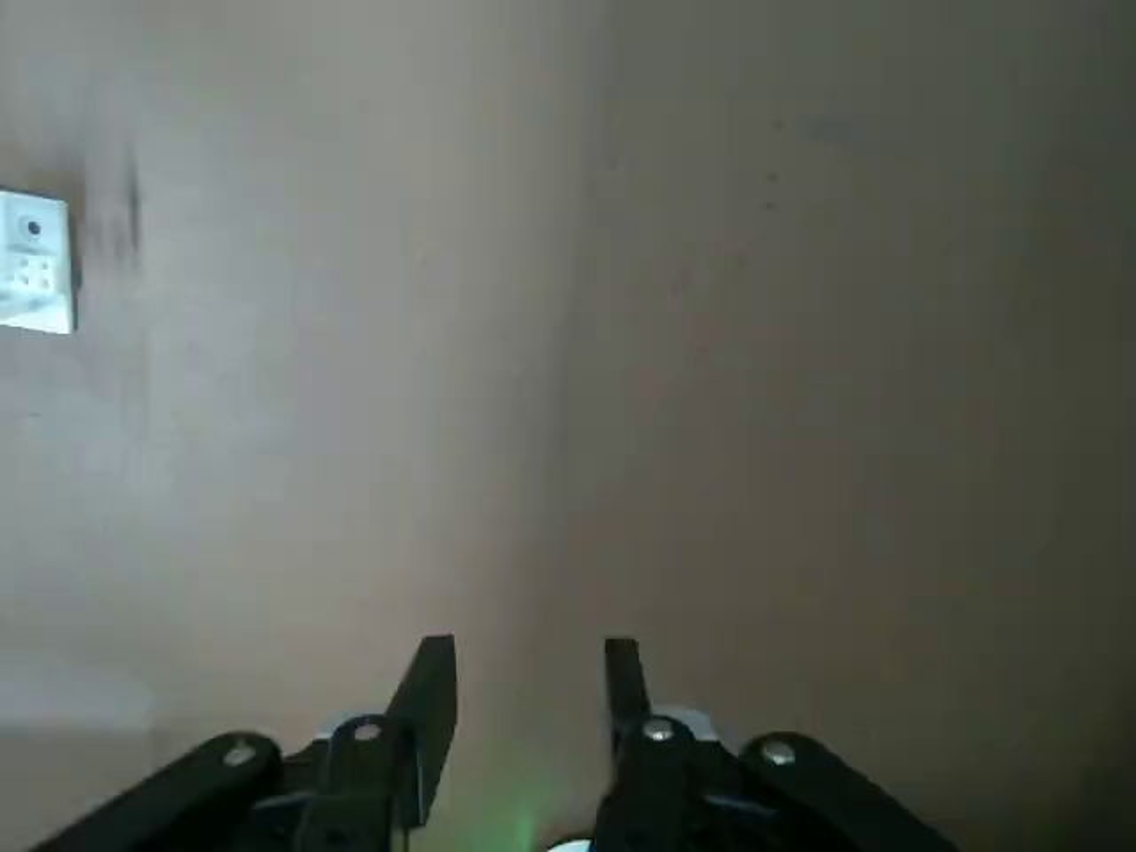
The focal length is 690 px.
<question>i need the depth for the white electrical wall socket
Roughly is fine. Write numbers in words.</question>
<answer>Twenty inches</answer>
